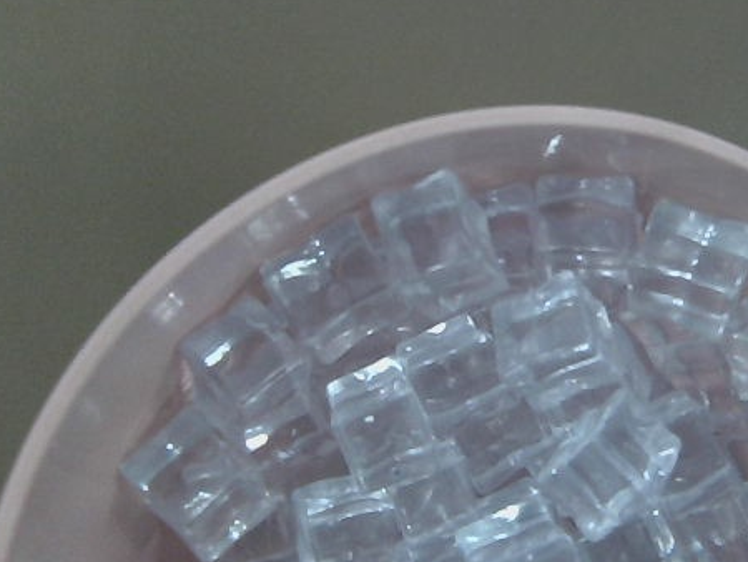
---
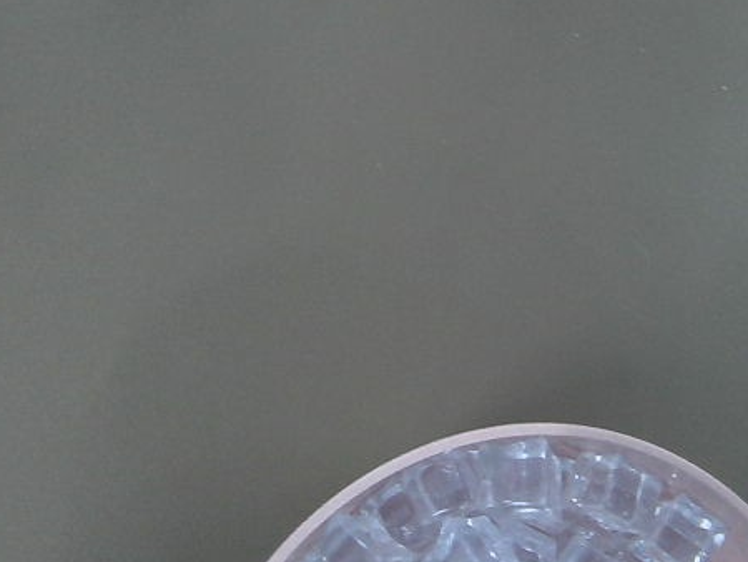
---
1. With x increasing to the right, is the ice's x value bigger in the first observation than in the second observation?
no
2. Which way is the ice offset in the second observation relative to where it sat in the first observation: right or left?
right
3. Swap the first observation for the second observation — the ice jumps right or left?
right
